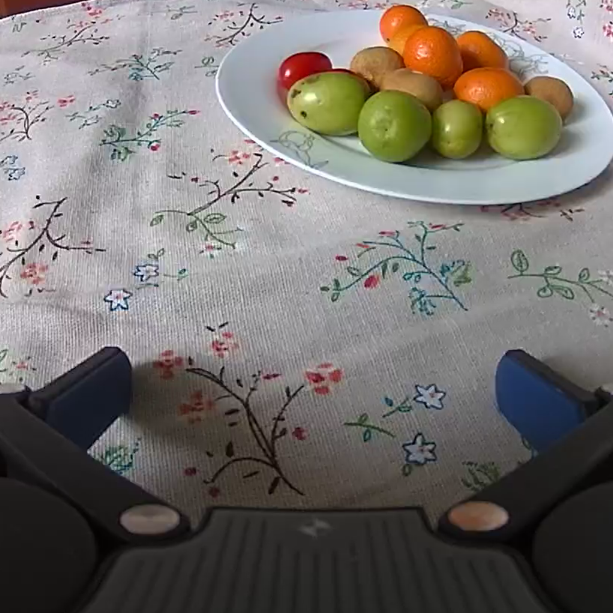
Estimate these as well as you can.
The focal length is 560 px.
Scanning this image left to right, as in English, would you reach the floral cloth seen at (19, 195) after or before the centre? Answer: before
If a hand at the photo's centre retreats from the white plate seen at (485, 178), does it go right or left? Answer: left
